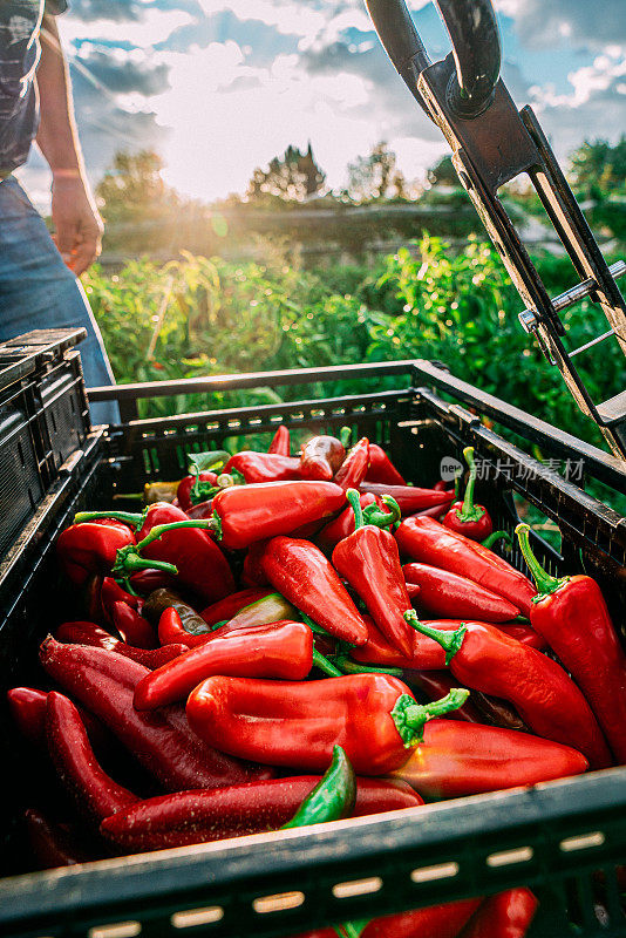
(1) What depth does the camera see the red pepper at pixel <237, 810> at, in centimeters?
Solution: 37.2
